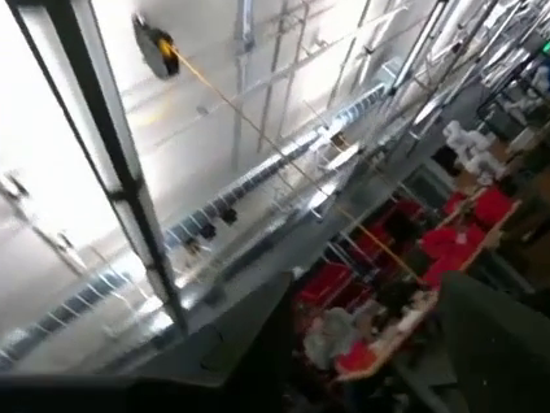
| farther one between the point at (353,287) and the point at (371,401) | point at (353,287) |
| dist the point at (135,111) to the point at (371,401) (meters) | 2.65 |
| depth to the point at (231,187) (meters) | 4.30 |
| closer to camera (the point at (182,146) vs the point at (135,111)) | point at (135,111) |
